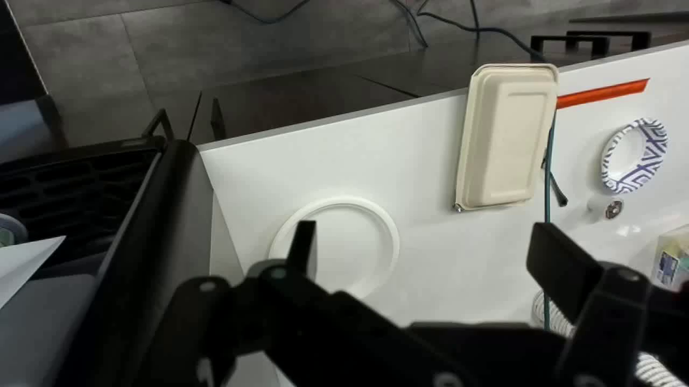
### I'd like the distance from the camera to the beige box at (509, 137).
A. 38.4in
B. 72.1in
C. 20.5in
C

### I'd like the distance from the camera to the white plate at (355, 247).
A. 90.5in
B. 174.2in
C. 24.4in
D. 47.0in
C

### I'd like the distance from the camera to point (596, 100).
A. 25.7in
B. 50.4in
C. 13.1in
A

